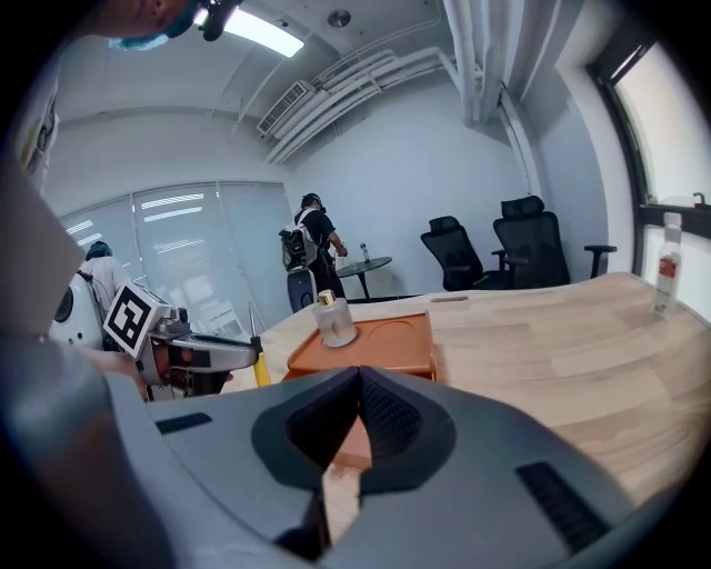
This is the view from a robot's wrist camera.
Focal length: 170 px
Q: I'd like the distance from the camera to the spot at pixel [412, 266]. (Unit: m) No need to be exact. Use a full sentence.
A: Seen from the camera, the spot at pixel [412, 266] lies at a depth of 2.10 m.
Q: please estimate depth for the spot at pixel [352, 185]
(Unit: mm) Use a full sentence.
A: In camera coordinates, the spot at pixel [352, 185] has a depth of 2103 mm.
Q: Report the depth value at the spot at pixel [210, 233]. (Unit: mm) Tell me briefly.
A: The depth of the spot at pixel [210, 233] is 1572 mm.
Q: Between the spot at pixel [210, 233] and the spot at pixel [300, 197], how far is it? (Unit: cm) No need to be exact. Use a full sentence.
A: Measured point to point, the spot at pixel [300, 197] and the spot at pixel [210, 233] are 157 cm apart.
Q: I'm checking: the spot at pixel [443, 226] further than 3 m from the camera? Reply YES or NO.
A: NO.
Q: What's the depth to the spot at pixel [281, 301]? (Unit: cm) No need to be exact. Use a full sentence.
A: The estimated depth of the spot at pixel [281, 301] from the camera is 231 cm.
